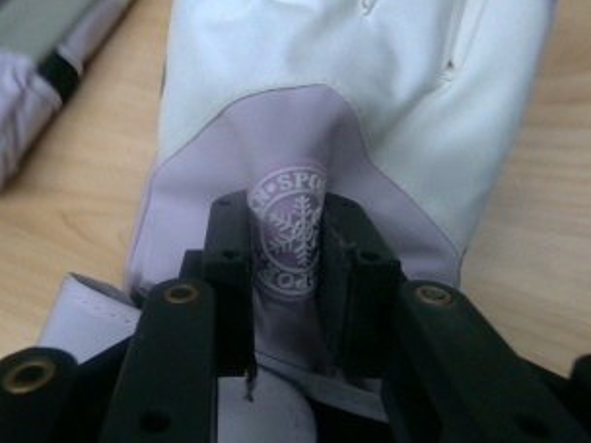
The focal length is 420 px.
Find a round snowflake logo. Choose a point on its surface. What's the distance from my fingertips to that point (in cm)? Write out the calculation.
Where the fingertips would meet: at (273, 234), depth ~ 11.2 cm
Round snowflake logo: at (288, 195), depth ~ 8.9 cm
Ahead = object depth - fingertip depth = 8.9 - 11.2 = -2.3 cm
Right of the fingertips ~ 0.1 cm
Down from the fingertips ~ -1.0 cm
Total distance = sqrt(ahead**2 + right**2 + down**2) = sqrt((-2.3)**2 + 0.1**2 + (-1.0)**2) = 2.5 cm
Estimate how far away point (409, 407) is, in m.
0.066
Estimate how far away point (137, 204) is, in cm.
18.0
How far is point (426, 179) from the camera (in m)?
0.099
